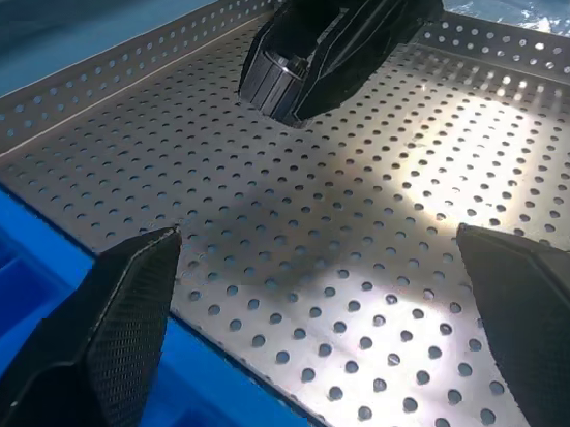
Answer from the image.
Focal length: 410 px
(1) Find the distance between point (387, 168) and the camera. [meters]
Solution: The camera is 0.317 meters from point (387, 168).
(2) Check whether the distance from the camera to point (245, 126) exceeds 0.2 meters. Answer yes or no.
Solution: yes
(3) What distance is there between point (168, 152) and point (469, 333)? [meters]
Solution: Approximately 0.254 meters.
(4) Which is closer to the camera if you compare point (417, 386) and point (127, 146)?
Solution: I'd say point (417, 386).
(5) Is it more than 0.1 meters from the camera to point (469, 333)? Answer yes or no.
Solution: yes
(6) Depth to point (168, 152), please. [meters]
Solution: I'd estimate 0.334 meters.
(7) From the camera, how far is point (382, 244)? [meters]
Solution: Its depth is about 0.264 meters.
